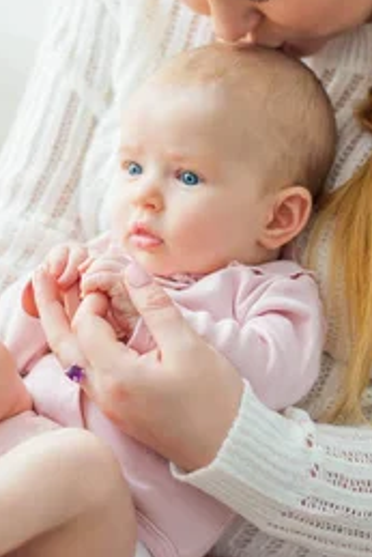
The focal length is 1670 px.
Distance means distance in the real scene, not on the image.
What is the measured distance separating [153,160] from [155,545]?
0.95ft

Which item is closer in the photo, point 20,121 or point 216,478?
point 216,478

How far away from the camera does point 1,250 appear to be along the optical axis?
4.68ft

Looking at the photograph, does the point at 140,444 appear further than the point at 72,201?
No

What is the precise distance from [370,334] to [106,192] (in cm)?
27

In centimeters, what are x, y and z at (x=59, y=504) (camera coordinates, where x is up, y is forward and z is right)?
(-15, 115, -9)

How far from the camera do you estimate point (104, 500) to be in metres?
1.16

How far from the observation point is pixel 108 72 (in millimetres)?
1462

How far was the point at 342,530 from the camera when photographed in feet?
4.05

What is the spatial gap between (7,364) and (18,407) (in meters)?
0.04

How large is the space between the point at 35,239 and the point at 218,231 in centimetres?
22

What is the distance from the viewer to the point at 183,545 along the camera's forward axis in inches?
49.0

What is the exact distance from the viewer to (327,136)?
130 cm

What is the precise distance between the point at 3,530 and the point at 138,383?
0.14 meters

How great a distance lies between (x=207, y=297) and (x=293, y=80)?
178 millimetres

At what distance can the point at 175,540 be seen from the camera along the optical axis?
48.8 inches

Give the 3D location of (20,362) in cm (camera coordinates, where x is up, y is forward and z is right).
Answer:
(-7, 132, -13)

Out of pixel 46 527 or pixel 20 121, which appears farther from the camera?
pixel 20 121

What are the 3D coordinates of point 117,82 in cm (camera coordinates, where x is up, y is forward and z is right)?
(17, 142, -6)

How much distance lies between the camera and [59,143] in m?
1.46

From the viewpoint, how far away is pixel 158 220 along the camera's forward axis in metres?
1.28
